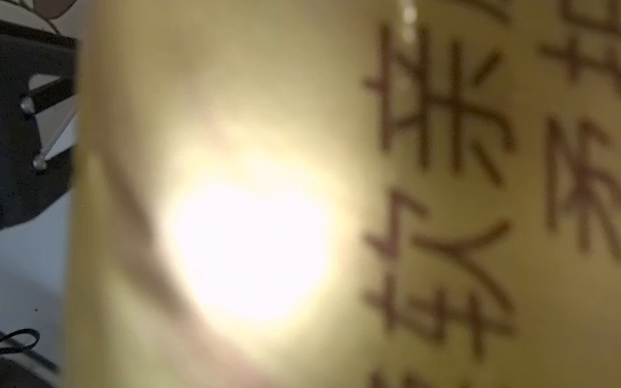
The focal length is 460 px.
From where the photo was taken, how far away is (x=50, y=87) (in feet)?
0.687

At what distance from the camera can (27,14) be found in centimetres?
75.4

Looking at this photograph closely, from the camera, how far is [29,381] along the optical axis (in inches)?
23.89

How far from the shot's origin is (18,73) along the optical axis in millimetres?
194

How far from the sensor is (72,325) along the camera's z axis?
9.2 centimetres

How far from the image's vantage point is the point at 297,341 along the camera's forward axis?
0.180ft

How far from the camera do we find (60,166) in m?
0.219
